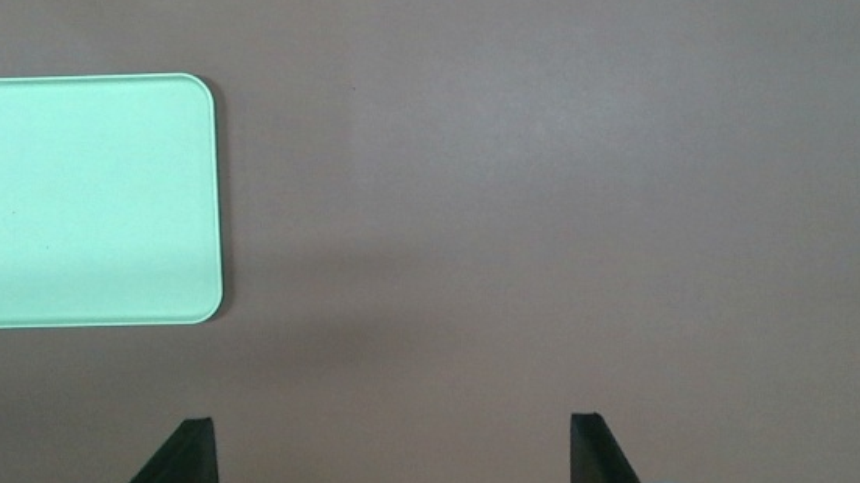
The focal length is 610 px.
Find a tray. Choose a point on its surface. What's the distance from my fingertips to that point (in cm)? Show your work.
Where the fingertips would meet: at (394, 424), depth ≈ 16.4 cm
Tray: at (75, 186), depth ≈ 64.0 cm
Forward = object depth - fingertip depth = 64.0 - 16.4 = 47.6 cm
Right of the fingertips ≈ -37.2 cm
Down from the fingertips ≈ -8.0 cm
Distance = √(forward² + right² + down²) = √(47.6² + (-37.2)² + (-8.0)²) = 60.9 cm
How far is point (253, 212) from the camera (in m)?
0.643
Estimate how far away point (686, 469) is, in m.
0.655
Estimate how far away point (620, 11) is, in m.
0.627
